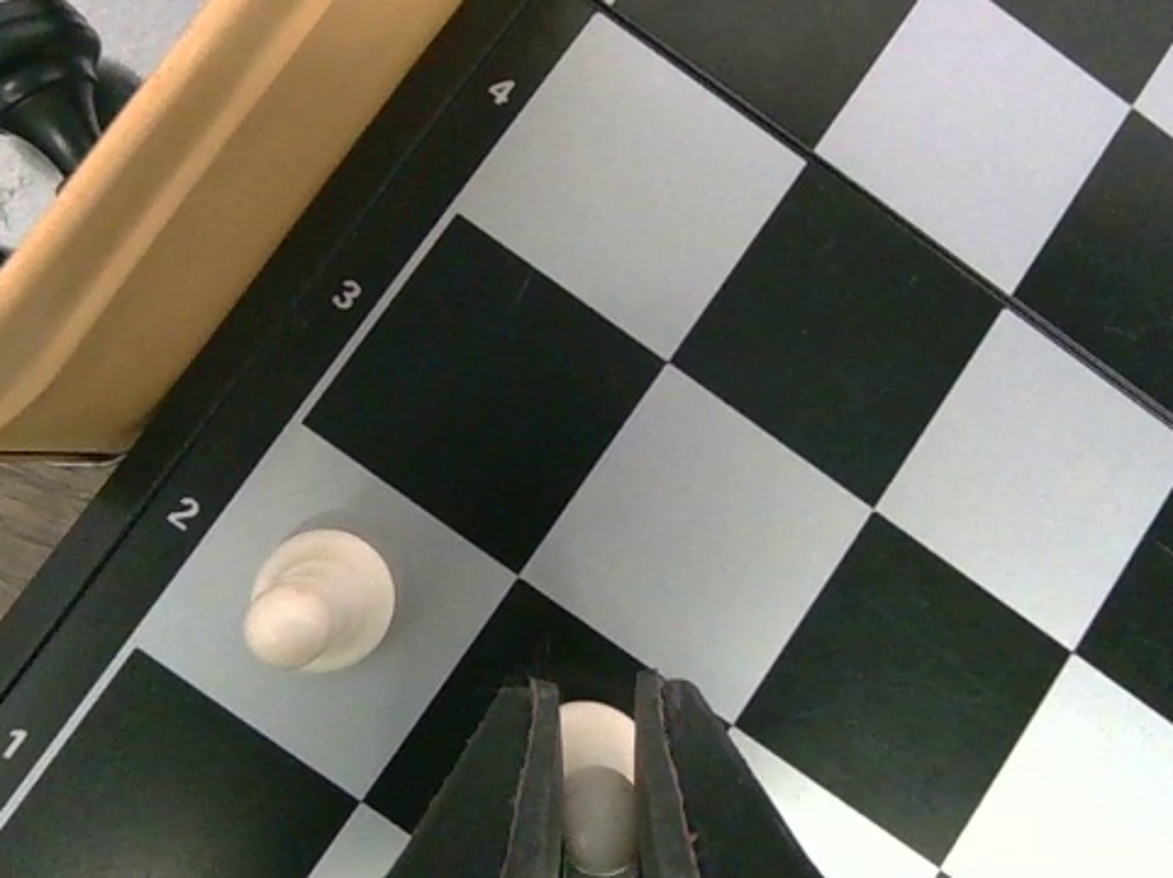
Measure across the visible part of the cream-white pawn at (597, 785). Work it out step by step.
Physical size ~ 1.8 cm
Edge pixels: (596, 703), (600, 873)
Size in the image = sqrt((600 - 596)**2 + (873 - 703)**2) = 170 px
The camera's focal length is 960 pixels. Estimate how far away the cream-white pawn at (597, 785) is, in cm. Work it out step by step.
Distance from the camera = focal length * physical size / size in the image = 960 * 1.8 / 170 = 10.2 cm
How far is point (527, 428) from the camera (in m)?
0.12
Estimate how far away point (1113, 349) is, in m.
0.12
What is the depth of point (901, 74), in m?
0.12
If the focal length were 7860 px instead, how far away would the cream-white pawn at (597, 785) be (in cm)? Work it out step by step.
Distance from the camera = focal length * physical size / size in the image = 7860 * 1.8 / 170 = 83.2 cm
